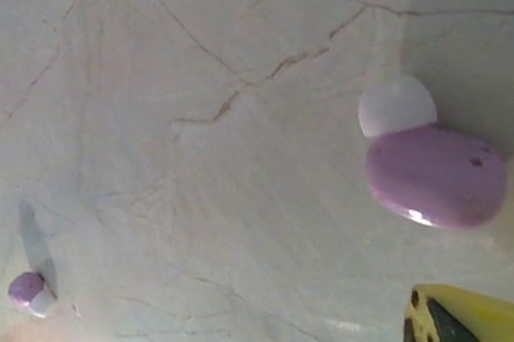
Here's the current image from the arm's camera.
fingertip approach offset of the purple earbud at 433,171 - 0.6 centimetres
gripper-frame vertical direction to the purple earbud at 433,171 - up
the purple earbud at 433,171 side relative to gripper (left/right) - right
